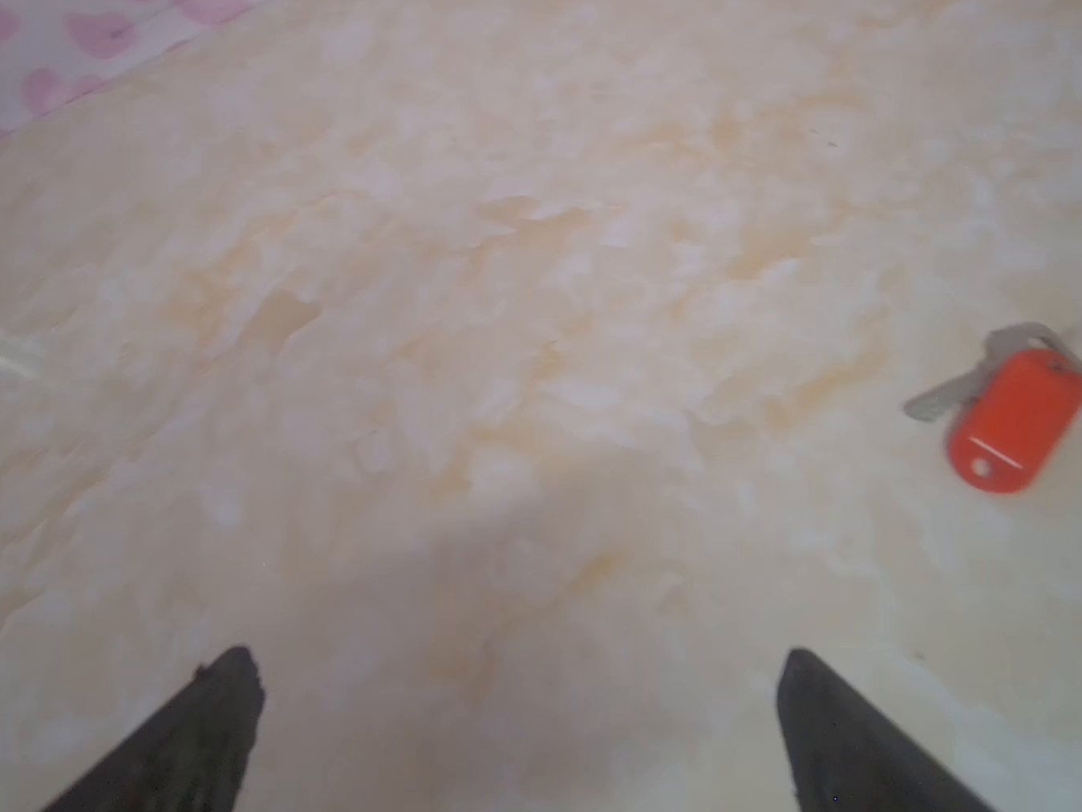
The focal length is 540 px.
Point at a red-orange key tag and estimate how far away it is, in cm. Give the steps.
Position in the image: (1011, 429)
Endpoints: (973, 486), (1060, 355)
Apparent size = √((1060 − 973)² + (486 − 355)²) = 157 px
True size ≈ 5.0 cm
Distance = focal length × true size / apparent size = 540 × 5.0 / 157 = 17.2 cm
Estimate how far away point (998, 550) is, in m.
0.160
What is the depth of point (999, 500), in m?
0.165
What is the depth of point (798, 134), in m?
0.227
